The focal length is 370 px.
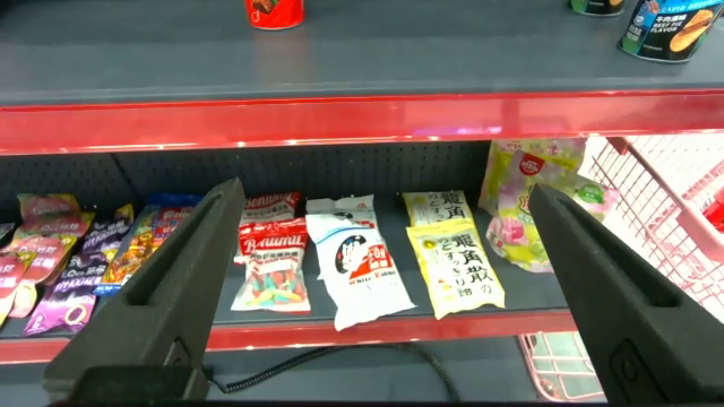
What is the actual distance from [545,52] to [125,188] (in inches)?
28.95

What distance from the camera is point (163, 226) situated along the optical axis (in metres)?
0.662

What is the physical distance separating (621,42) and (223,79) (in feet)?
1.261

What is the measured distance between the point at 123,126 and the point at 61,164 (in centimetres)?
51.4

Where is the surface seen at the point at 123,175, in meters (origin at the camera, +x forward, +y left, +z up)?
(0.693, 0.443, 0.066)

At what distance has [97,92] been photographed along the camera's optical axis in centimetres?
30.1

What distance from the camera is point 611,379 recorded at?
0.089m

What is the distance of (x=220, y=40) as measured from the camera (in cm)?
38.9

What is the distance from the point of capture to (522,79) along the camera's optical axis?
12.25 inches

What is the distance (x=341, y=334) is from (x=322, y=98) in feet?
1.290

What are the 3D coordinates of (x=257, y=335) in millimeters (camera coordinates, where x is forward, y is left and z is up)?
(568, 159, -189)

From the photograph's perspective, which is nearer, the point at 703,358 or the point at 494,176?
the point at 703,358

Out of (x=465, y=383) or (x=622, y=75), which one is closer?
(x=622, y=75)

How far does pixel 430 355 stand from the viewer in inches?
35.09

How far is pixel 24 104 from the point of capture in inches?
11.58

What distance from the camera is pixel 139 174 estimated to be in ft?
2.277

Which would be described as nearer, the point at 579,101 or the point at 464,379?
the point at 579,101

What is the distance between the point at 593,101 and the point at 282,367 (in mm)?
836

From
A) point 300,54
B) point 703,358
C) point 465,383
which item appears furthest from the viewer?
point 465,383

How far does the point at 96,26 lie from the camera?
0.431 meters

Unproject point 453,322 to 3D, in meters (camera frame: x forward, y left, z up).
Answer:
(0.583, -0.143, -0.174)

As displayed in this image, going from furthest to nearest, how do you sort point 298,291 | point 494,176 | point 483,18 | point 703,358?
point 494,176
point 298,291
point 483,18
point 703,358

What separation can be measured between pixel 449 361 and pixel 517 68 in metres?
0.749
